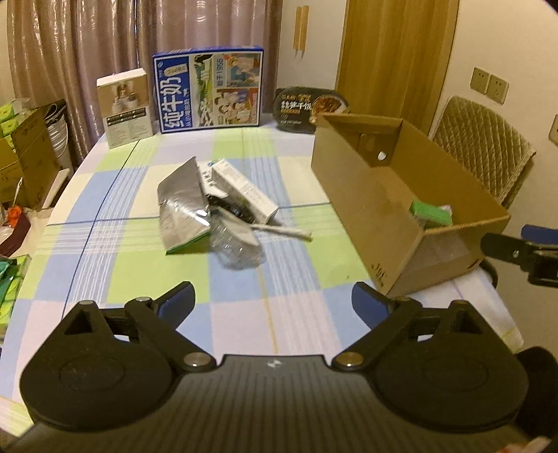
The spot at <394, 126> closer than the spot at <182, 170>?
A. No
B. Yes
A
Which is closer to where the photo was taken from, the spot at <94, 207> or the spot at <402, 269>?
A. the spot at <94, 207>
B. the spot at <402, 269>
B
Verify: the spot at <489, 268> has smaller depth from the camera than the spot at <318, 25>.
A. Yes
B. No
A
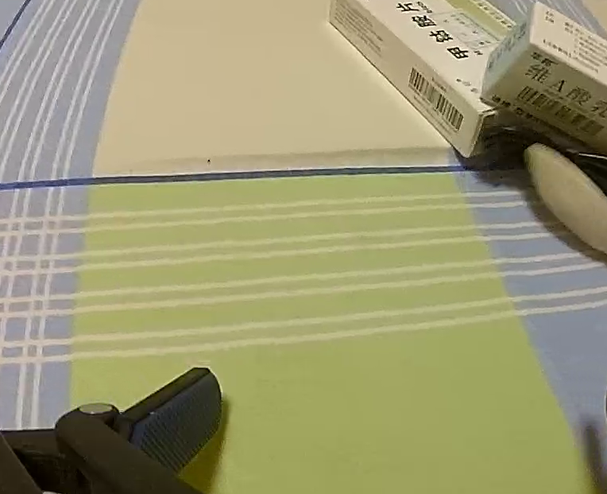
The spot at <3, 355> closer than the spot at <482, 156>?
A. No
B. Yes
B
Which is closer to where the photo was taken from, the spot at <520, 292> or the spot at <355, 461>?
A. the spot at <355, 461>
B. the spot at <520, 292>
A
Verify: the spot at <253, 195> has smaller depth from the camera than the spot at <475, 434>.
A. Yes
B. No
B
